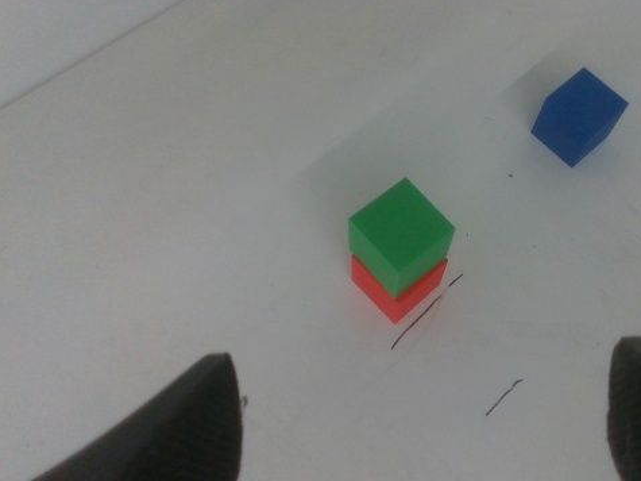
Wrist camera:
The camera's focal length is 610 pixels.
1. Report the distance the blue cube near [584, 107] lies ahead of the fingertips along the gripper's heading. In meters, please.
0.423 meters
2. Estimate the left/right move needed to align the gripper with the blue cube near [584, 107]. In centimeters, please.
14.6 centimeters right
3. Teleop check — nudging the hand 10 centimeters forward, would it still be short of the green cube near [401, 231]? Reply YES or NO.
YES
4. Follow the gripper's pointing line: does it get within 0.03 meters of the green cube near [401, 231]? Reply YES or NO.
NO
